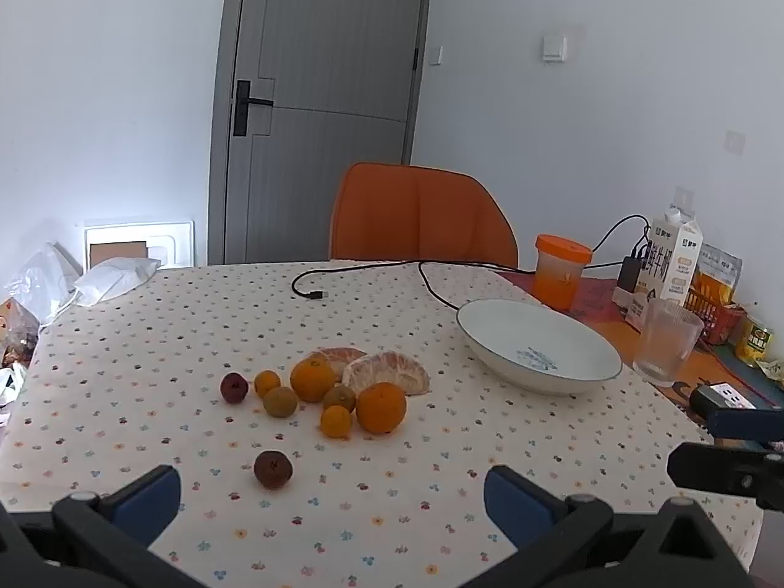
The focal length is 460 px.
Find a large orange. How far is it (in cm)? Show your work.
Location: (383, 406)
Edges: (381, 383), (381, 433)
Span in the image = 433 - 383 = 50 px
Real span ≈ 4.1 cm
Distance = focal length * real span / span in the image = 460 * 4.1 / 50 = 37.7 cm
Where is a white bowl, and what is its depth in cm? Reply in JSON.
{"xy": [537, 347], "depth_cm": 54.5}
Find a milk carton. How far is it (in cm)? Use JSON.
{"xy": [674, 236], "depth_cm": 57.6}
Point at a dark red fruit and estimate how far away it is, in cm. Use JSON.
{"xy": [232, 386], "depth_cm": 38.9}
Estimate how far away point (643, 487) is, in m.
0.333
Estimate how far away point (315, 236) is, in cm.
201.3
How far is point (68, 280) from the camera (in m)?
1.529
